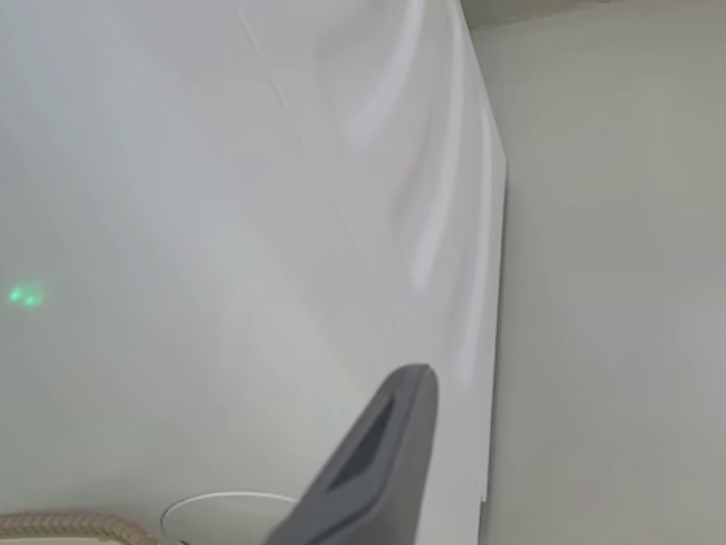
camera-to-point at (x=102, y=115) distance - 247 millimeters
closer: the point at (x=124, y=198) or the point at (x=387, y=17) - the point at (x=124, y=198)
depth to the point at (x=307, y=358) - 318 millimeters
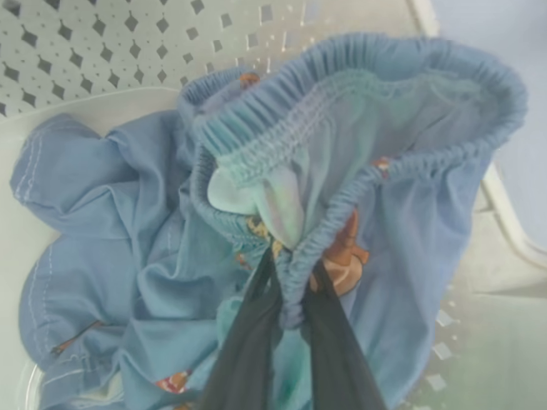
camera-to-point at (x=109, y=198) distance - 157 millimeters
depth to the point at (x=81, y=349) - 161 millimeters
